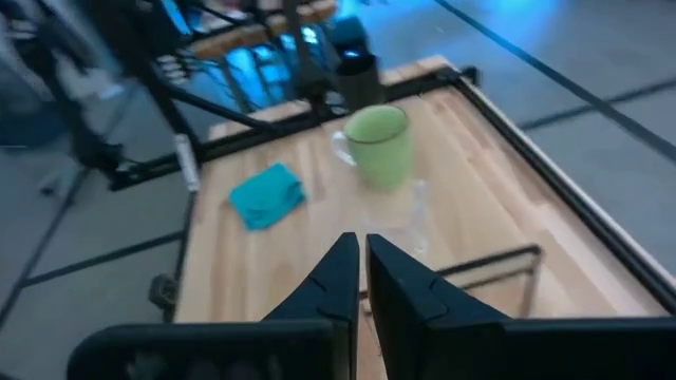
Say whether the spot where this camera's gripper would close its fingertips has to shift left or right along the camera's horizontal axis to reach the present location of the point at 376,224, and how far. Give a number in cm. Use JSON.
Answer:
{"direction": "right", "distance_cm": 4.3}

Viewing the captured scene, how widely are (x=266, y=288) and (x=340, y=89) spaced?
14.63 inches

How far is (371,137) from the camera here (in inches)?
18.96

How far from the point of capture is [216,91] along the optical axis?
170.7cm

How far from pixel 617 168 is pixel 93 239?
2.932 m

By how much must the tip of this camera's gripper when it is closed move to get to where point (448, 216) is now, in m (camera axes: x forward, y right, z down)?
(0.346, 0.136, 0.018)

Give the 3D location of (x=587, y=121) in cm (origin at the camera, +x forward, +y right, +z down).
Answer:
(188.7, 139.0, -37.4)

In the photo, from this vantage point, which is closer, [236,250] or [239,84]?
[236,250]

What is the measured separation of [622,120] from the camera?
1.831 m

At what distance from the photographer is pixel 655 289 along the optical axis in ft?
1.485

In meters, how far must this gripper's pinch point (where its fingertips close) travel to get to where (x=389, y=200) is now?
0.396

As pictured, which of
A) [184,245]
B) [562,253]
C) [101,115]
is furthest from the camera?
[101,115]

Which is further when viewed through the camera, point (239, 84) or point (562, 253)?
point (239, 84)

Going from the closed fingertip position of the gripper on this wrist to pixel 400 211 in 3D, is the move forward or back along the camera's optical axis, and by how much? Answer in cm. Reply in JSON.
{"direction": "forward", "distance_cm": 37.0}

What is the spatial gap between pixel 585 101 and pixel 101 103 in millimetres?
4149

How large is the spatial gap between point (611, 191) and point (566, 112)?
2.036ft

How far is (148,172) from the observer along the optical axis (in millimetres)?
956

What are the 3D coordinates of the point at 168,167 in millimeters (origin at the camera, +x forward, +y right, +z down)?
(953, -472, -61)

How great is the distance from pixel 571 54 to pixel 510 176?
7.549 ft

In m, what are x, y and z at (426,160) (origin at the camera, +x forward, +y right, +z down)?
(0.538, 0.139, -0.044)

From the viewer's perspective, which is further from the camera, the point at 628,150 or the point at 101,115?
the point at 101,115

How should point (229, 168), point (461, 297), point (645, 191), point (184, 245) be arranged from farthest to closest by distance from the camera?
point (645, 191) > point (229, 168) > point (184, 245) > point (461, 297)

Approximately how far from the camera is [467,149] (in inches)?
28.78

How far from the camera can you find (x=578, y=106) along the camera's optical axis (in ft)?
6.513

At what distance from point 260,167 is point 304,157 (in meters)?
0.118

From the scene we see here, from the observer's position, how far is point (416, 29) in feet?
10.443

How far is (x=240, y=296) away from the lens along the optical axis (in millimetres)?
622
